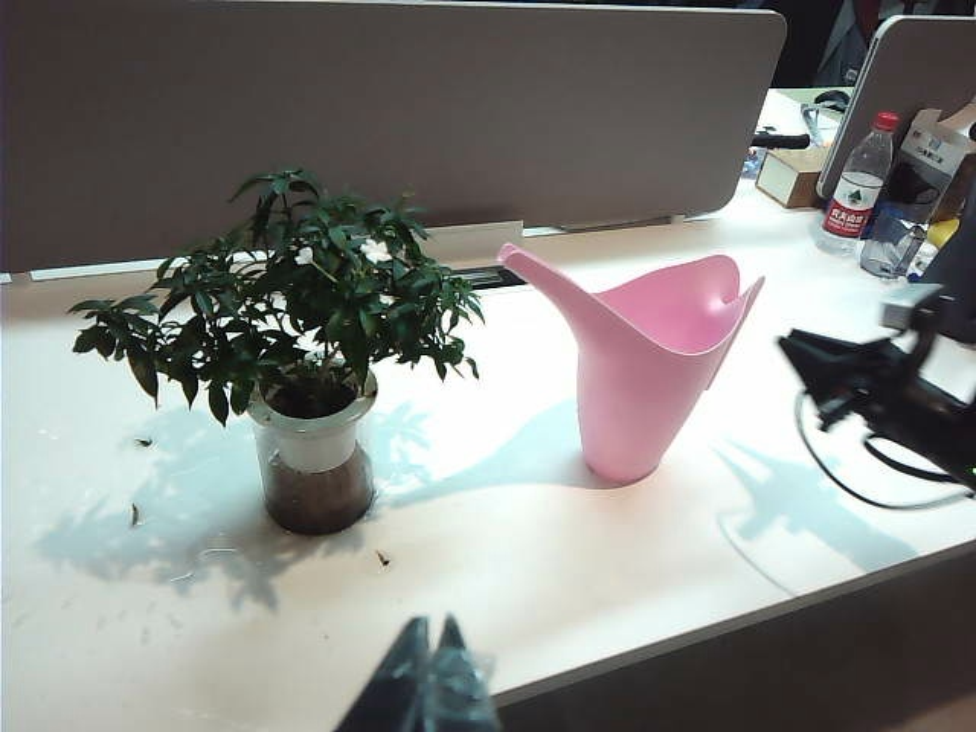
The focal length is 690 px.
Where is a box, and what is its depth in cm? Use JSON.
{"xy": [793, 171], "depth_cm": 133.5}
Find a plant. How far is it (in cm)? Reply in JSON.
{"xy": [313, 321], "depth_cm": 47.9}
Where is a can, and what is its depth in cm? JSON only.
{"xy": [656, 368], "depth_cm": 59.6}
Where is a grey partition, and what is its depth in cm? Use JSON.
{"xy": [383, 107], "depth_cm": 92.0}
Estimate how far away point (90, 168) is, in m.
0.850
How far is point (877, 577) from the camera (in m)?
0.679
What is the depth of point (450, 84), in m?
0.931
